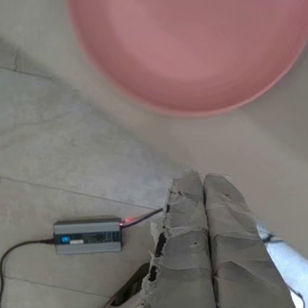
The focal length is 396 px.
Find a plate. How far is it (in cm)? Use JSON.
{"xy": [194, 44], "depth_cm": 33.4}
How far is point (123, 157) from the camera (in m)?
1.251
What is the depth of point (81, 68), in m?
0.341
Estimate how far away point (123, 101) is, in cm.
34.7
